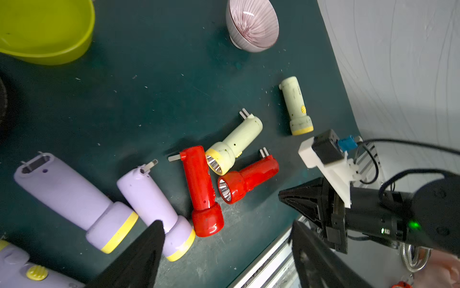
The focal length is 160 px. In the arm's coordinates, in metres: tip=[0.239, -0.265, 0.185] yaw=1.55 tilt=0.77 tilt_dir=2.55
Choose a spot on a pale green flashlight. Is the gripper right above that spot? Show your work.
Pale green flashlight: pixel (226, 150)
Going straight down, the gripper lands at: (174, 191)
Error right in the image ≈ 0.068 m
Error up in the image ≈ 0.057 m
Image right, in the arm's axes = (cos(yaw), sin(yaw)) = (cos(1.55), sin(1.55)) = (0.021, 1.000)
Image up, in the arm's axes = (-sin(yaw), cos(yaw)) = (-1.000, 0.021)
Move = error right × image right + error up × image up = 0.068 × (0.021, 1.000) + 0.057 × (-1.000, 0.021) = (-0.056, 0.069) m
Goal = tip + move = (0.239, -0.265) + (-0.056, 0.069) = (0.183, -0.196) m
Length of the move = √((-0.056)² + 0.069²) = 0.089 m
Lined up (within 0.02 m)? 0.089 ≥ 0.02, so no
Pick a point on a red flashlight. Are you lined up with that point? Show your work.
Red flashlight: pixel (235, 183)
Going straight down, the gripper lands at: (174, 191)
Error right in the image ≈ 0.085 m
Error up in the image ≈ 0.010 m
Image right, in the arm's axes = (cos(yaw), sin(yaw)) = (cos(1.55), sin(1.55)) = (0.021, 1.000)
Image up, in the arm's axes = (-sin(yaw), cos(yaw)) = (-1.000, 0.021)
Move = error right × image right + error up × image up = 0.085 × (0.021, 1.000) + 0.010 × (-1.000, 0.021) = (-0.008, 0.085) m
Goal = tip + move = (0.239, -0.265) + (-0.008, 0.085) = (0.231, -0.180) m
Length of the move = √((-0.008)² + 0.085²) = 0.085 m
Lined up (within 0.02 m)? 0.085 ≥ 0.02, so no
